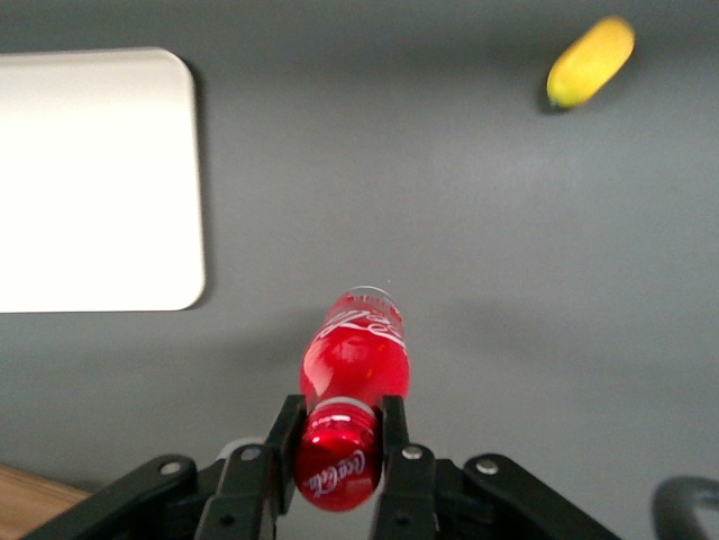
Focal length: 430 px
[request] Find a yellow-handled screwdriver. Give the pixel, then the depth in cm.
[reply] I can't tell, because I don't see any yellow-handled screwdriver.
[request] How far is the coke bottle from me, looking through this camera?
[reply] 17.4 centimeters
